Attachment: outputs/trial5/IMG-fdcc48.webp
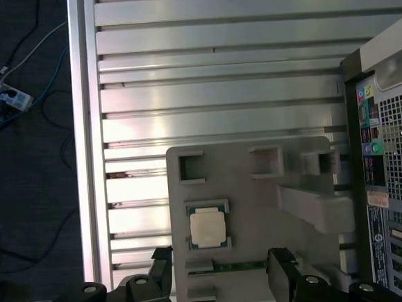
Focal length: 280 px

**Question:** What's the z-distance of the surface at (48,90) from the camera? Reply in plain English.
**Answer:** The distance between the lens and the surface at (48,90) is 1184 mm.

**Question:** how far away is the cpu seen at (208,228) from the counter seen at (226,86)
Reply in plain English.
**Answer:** The 3D distance between the counter seen at (226,86) and the cpu seen at (208,228) comes to 187 mm.

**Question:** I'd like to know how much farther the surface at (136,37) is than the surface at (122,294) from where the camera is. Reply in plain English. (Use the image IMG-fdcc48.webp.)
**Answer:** How much farther the surface at (136,37) is than the surface at (122,294) from the camera: 268 mm.

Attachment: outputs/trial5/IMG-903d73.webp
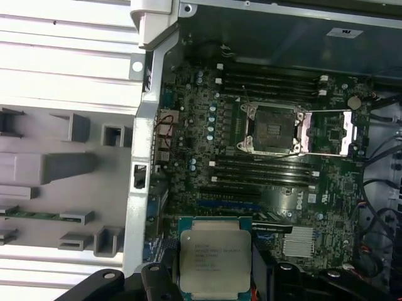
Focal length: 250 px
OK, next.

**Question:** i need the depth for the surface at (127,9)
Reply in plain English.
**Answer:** Looking through the camera, the surface at (127,9) is about 368 mm away.

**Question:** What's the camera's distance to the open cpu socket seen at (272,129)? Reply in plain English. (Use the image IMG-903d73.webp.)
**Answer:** In camera coordinates, the open cpu socket seen at (272,129) has a depth of 363 mm.

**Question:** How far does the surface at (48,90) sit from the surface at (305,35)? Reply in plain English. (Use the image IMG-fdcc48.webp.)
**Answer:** The real-world distance between the surface at (305,35) and the surface at (48,90) is approximately 1146 mm.

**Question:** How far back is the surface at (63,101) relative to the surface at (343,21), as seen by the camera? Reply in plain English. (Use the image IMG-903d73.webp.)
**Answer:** Along the optical axis, the surface at (63,101) is offset behind the surface at (343,21) by 155 mm.

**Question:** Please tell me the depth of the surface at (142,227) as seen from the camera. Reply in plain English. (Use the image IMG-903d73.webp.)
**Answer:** The range from the camera to the surface at (142,227) is 209 mm.

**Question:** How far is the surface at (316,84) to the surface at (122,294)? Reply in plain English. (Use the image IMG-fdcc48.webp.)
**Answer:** Between the surface at (316,84) and the surface at (122,294), the distance is 358 mm.

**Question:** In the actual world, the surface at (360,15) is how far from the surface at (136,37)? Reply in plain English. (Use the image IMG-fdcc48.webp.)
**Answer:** The surface at (360,15) and the surface at (136,37) sit about 310 mm from each other.

